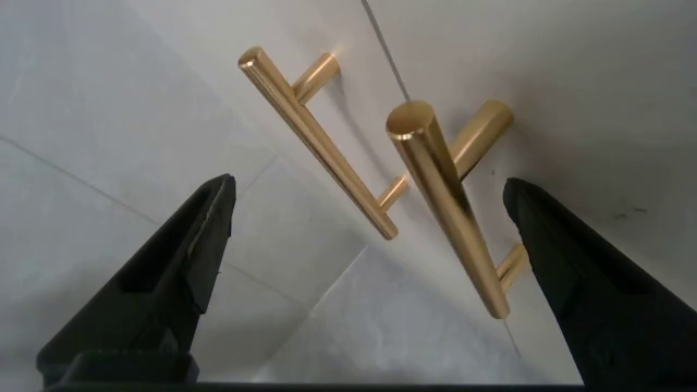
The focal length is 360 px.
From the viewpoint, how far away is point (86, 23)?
1.651 ft

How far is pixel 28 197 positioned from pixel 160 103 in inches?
9.95

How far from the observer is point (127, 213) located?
0.66 meters

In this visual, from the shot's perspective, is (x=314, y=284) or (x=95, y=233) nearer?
(x=95, y=233)

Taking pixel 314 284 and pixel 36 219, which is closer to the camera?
pixel 36 219

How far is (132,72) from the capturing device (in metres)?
0.56

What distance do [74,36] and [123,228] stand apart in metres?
0.33

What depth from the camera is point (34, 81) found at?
500mm

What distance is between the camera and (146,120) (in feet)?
1.97

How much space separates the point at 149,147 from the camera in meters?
0.62

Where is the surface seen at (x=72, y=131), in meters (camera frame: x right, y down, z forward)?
(-0.431, -0.101, 0.556)

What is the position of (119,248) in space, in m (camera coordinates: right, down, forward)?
(-0.428, 0.101, 0.666)

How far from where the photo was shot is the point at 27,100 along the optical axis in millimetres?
508

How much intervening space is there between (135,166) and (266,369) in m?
0.71

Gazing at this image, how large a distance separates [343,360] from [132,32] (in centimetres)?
84.4

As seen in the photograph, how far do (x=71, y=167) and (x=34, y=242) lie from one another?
143 millimetres

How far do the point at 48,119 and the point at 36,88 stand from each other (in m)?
0.05

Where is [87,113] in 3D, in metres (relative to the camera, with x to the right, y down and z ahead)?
(-0.405, -0.127, 0.553)

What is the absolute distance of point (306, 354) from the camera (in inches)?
39.35

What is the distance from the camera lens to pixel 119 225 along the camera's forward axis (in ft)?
2.14
